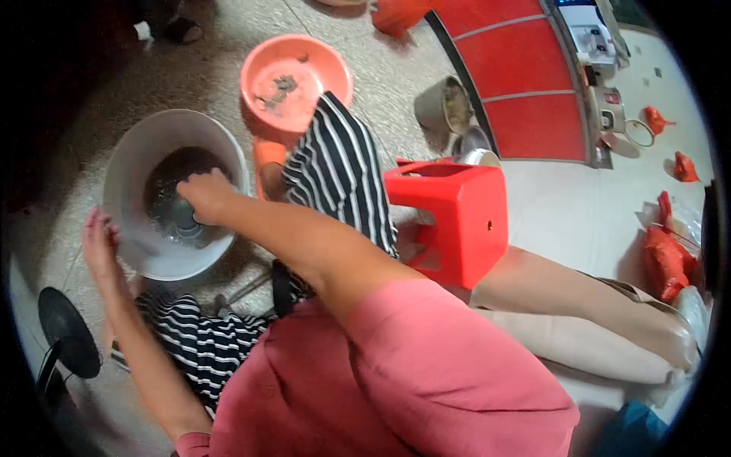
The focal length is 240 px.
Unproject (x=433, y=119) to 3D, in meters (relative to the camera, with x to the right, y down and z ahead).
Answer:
(0.347, -0.599, 1.030)

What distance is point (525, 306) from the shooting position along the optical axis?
48.7 centimetres

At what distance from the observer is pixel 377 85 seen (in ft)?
2.751

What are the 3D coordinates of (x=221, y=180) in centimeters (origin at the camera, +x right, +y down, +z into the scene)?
(-23.7, -9.7, 32.7)

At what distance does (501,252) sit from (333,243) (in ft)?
2.029

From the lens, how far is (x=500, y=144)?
4.219 feet

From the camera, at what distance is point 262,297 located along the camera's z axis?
72.3 centimetres

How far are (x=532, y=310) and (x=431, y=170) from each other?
0.533 meters

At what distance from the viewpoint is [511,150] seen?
1.272 metres

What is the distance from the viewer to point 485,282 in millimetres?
634

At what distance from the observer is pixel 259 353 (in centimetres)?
21.1

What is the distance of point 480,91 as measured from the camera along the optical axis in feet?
3.630

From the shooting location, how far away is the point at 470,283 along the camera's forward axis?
56.6 centimetres

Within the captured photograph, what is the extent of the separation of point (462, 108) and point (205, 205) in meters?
1.138

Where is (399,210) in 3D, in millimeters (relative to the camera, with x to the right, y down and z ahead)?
(155, -124, 1031)
